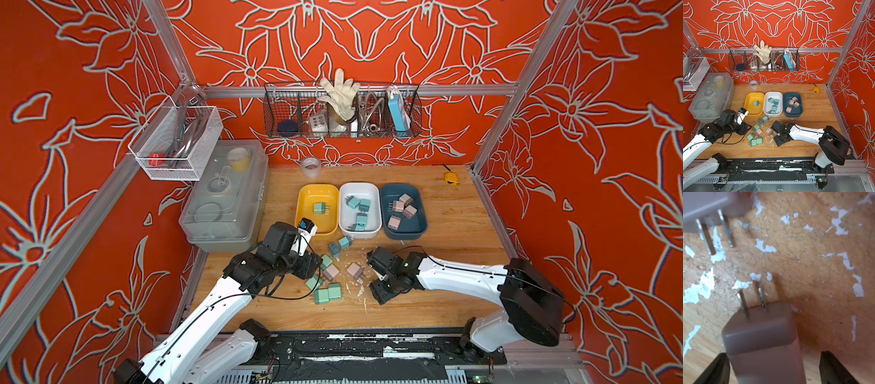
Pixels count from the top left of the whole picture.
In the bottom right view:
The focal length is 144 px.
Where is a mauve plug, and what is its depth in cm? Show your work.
Location: (764, 352)
Endpoints: (725, 351), (798, 335)
Size in the image = √((798 − 725)² + (351 − 335)²) = 75 px
True size ≈ 4.1 cm
Distance from the camera = focal length × true size ÷ size in the image = 144 × 4.1 ÷ 75 = 7.9 cm
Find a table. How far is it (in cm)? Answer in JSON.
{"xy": [862, 286], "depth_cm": 9.3}
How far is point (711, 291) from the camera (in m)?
0.101
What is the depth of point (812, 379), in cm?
11.2
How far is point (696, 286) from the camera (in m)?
0.101
